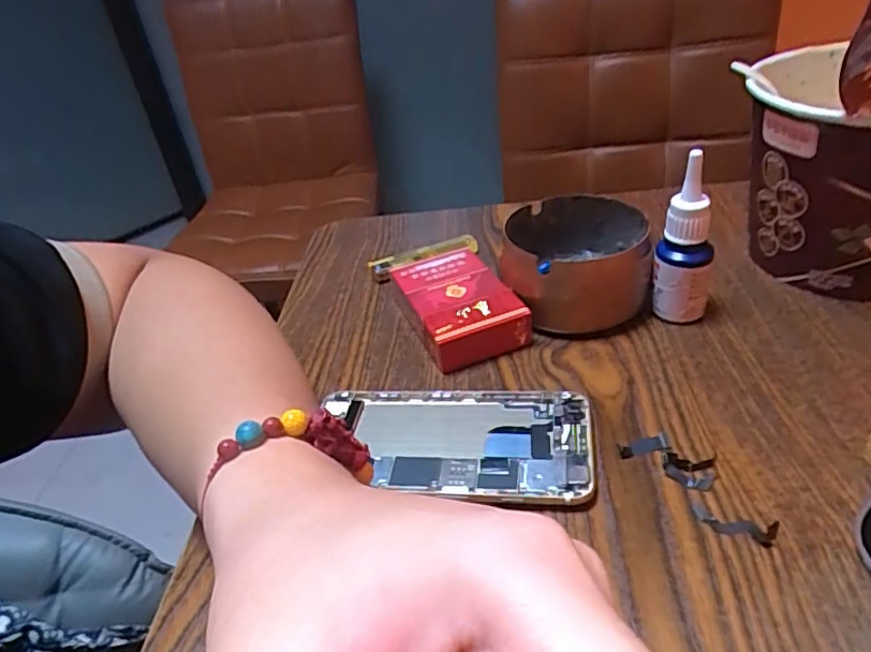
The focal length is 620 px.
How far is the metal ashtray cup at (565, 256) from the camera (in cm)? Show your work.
Edges: (498, 263), (652, 262)
Physical size ≈ 9.3 cm
Size in pixels = √((652 - 498)² + (263 - 262)²) = 154 px
Depth = focal length × physical size / size in pixels = 620 × 9.3 / 154 = 37.4 cm
